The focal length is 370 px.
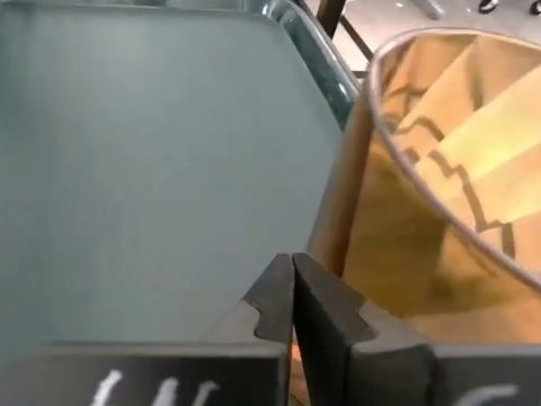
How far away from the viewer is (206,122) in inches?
11.18

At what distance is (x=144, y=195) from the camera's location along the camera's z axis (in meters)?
0.232

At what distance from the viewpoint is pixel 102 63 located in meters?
0.304

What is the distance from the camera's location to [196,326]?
0.190m

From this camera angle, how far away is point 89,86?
0.283 m

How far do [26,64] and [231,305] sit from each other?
25.6 cm

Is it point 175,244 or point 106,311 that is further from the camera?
point 175,244

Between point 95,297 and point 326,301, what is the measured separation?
0.156 meters

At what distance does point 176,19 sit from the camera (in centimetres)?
36.6

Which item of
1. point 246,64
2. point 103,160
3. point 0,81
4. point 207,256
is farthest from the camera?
point 246,64

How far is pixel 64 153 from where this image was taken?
23.9 cm

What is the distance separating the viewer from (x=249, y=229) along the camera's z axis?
9.14 inches

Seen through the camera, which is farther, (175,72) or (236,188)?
(175,72)

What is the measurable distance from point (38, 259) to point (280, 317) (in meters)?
0.180

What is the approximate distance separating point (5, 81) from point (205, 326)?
0.797 ft

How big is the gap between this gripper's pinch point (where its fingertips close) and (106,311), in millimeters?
123

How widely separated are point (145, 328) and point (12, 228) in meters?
0.098

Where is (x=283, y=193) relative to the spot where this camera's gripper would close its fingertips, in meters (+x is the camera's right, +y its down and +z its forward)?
(0.003, -0.026, 0.147)

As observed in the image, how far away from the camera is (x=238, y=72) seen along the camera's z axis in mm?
330

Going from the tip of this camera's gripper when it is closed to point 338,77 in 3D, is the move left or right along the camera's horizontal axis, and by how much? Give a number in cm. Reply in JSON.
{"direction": "right", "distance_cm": 5.4}

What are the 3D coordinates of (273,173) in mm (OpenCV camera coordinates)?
(2, -21, 265)

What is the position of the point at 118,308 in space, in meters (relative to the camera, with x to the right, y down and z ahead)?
(-0.079, 0.055, 0.187)

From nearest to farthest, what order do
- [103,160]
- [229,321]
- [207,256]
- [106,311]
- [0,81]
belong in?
1. [229,321]
2. [106,311]
3. [207,256]
4. [103,160]
5. [0,81]

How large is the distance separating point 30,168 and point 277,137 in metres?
0.173

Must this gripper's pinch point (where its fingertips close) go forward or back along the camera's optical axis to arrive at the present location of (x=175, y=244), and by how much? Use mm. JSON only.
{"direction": "forward", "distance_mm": 106}

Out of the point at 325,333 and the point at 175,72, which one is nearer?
the point at 325,333

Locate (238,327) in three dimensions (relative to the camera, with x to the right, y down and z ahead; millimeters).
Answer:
(-6, 21, 63)
